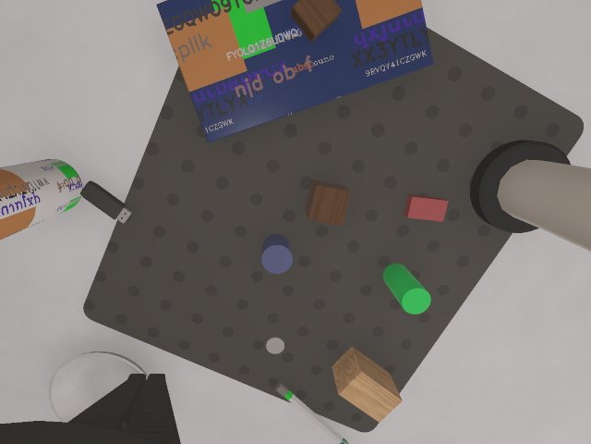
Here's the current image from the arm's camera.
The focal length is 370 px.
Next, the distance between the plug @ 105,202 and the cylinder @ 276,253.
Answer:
Roughly 0.177 m.
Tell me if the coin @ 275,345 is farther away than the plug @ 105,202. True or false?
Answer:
True.
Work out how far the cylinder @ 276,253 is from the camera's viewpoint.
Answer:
Roughly 0.352 m.
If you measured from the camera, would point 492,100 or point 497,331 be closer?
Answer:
Point 492,100.
